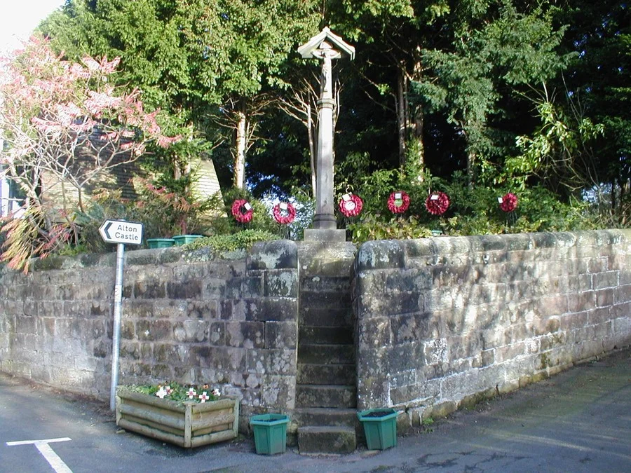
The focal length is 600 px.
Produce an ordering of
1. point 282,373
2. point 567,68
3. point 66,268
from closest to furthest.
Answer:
1. point 282,373
2. point 66,268
3. point 567,68

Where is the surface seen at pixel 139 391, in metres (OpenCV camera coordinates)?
(-1.98, 1.74, 6.77)

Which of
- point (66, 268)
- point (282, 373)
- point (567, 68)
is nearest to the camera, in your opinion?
point (282, 373)

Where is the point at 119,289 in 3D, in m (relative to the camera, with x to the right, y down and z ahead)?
(-2.44, 0.66, 7.49)

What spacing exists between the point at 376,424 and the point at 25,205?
25.2 feet

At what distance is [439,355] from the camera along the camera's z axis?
21.7 feet

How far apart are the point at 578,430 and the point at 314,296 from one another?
323 cm

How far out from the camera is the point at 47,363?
30.8 feet

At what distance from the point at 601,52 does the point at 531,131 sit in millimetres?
2396

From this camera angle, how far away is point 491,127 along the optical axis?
1405 centimetres

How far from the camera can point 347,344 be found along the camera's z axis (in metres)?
6.70

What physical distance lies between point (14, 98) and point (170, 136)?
358 centimetres

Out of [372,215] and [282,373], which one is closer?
[282,373]

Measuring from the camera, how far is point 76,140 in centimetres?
1016

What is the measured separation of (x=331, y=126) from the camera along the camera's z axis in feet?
30.9

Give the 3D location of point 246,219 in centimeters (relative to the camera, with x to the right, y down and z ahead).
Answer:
(-113, -27, 981)

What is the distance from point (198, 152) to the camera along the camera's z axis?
45.4 feet

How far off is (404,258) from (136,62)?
890 centimetres

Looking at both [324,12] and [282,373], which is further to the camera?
[324,12]

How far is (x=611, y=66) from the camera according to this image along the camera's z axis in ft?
40.6

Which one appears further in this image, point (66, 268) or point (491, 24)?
point (491, 24)

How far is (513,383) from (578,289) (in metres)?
1.99

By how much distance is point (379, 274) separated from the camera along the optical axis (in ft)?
20.5
